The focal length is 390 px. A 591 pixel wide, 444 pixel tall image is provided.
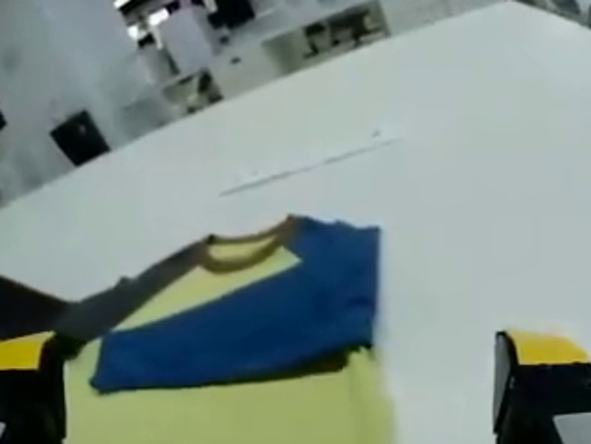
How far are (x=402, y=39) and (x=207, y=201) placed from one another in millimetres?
688

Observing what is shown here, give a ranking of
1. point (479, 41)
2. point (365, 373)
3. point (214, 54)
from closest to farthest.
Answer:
1. point (365, 373)
2. point (479, 41)
3. point (214, 54)

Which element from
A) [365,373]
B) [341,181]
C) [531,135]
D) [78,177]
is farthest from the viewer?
[78,177]

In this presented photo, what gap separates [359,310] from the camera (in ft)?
1.01

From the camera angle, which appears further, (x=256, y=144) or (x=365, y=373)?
(x=256, y=144)

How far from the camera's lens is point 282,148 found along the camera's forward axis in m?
0.67

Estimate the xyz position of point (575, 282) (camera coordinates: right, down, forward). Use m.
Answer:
(0.210, 0.053, 0.237)

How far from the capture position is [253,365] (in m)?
0.31

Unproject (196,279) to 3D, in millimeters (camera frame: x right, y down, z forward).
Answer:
(-116, 69, 450)

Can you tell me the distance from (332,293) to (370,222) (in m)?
0.10

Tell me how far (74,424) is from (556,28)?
1.00 m

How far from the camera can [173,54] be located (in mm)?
2392

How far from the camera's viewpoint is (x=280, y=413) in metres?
0.27

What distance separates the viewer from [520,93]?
475 millimetres

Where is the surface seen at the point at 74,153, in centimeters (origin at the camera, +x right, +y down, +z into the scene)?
(-136.4, -38.8, 211.6)

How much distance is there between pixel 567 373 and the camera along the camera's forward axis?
81mm

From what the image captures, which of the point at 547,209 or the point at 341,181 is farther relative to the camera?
the point at 341,181

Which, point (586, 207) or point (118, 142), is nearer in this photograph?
point (586, 207)

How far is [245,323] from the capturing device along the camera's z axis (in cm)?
35.8

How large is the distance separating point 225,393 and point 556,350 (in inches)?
10.56

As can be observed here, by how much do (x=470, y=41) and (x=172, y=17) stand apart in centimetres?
217.1

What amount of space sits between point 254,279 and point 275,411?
0.16 metres

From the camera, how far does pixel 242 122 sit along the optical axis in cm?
90.6
